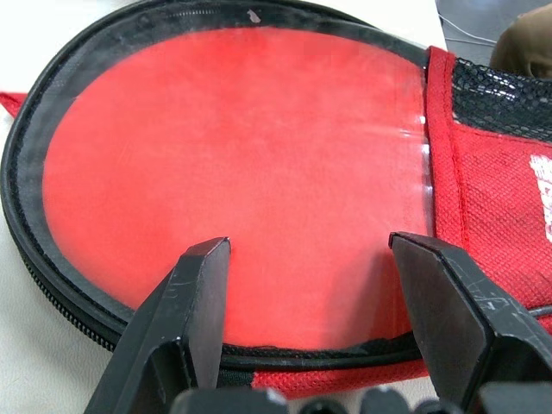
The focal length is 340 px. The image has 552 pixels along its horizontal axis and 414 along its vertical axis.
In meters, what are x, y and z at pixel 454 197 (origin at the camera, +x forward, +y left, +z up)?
(0.114, -0.059, 0.005)

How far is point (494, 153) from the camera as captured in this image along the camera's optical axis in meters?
0.126

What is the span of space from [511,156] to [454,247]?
6.8cm

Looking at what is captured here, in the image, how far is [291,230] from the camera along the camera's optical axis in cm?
11.5

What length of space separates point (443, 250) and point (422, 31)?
15.5 centimetres

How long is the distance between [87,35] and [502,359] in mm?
189

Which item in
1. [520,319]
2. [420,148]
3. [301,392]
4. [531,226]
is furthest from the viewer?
[420,148]

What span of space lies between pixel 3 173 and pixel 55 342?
5.9 cm

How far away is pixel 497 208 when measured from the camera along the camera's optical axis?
11.3cm

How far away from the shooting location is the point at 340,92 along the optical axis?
15.3 cm

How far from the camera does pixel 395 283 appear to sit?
108mm

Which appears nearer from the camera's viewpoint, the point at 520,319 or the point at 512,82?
the point at 520,319

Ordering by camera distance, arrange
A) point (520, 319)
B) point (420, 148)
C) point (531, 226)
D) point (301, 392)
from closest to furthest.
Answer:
point (520, 319) < point (301, 392) < point (531, 226) < point (420, 148)

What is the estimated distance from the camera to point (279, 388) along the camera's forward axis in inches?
3.44

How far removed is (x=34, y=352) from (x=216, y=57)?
13.6 centimetres

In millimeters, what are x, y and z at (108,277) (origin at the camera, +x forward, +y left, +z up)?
(101, 51, -19)

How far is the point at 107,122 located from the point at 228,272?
0.079 metres

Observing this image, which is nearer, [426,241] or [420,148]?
[426,241]

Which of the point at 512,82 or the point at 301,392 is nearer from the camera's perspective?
the point at 301,392

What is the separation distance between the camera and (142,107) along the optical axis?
0.139 metres

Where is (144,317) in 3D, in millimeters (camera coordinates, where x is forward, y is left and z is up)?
(67, 26, -21)

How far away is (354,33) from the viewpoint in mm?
173

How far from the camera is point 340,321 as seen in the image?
0.097 m
